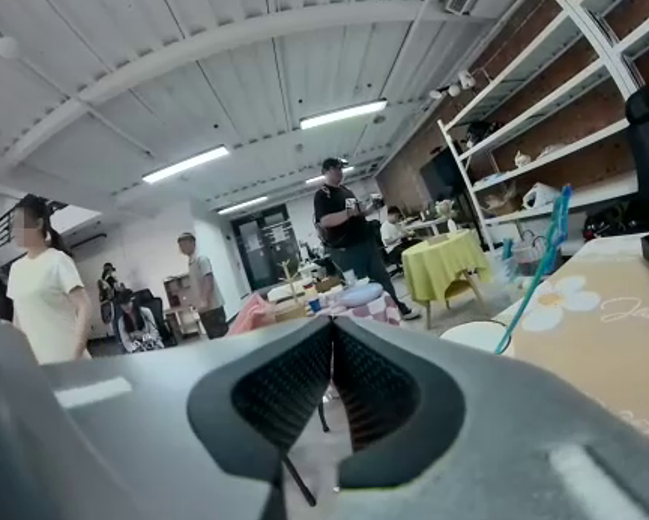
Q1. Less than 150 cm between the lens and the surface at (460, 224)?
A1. no

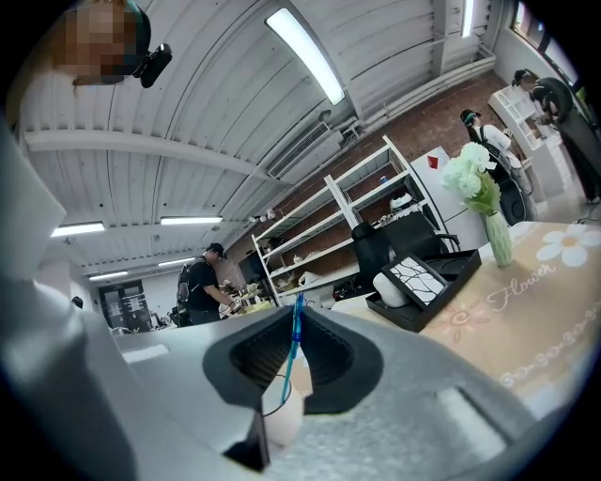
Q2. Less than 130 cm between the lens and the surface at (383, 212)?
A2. no

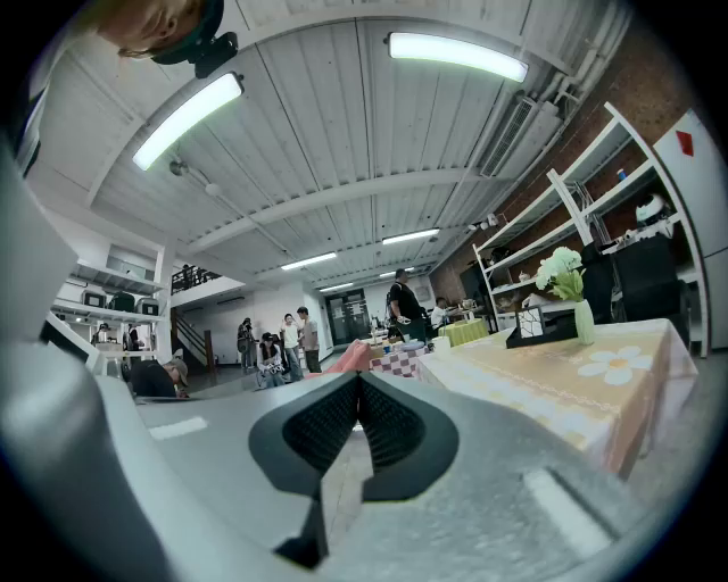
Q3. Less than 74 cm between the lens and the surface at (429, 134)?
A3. no

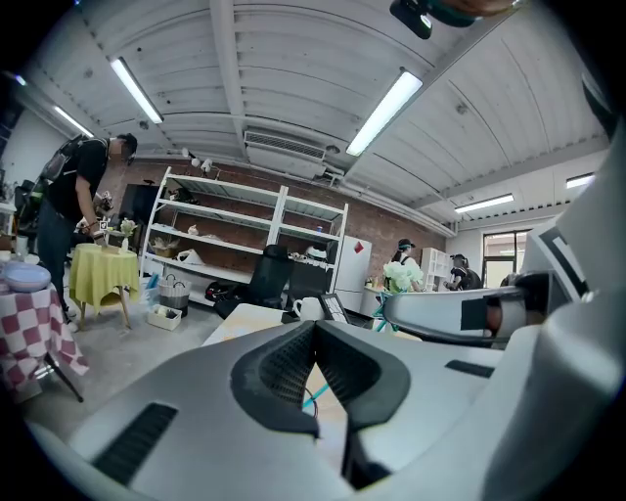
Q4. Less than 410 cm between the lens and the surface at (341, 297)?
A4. yes

